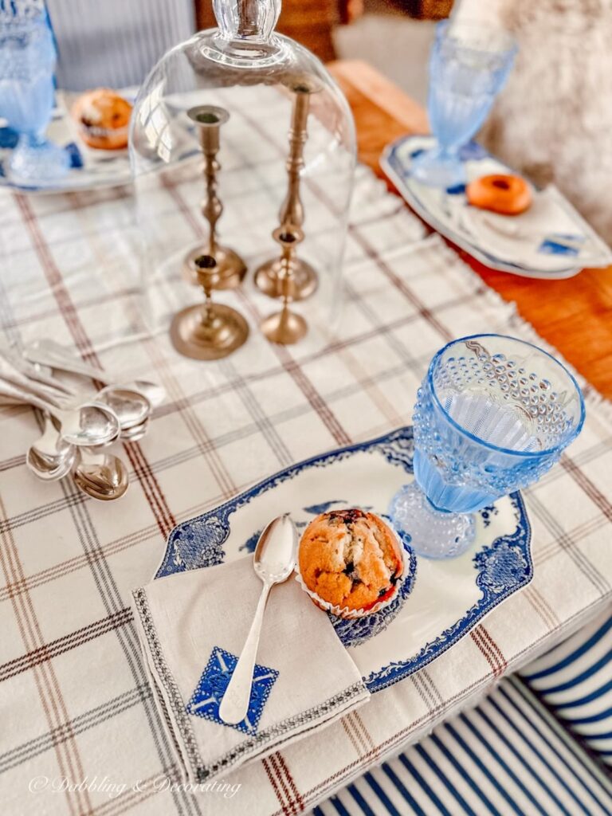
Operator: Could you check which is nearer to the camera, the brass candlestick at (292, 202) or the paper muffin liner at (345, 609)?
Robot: The paper muffin liner
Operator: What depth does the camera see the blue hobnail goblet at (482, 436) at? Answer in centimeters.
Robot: 60.0 centimeters
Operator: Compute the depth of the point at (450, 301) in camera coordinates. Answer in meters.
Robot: 0.819 meters
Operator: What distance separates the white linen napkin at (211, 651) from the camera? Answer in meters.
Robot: 0.526 meters
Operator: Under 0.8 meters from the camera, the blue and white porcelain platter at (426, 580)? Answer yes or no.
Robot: Yes
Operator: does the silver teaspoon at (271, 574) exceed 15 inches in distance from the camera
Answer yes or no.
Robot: Yes
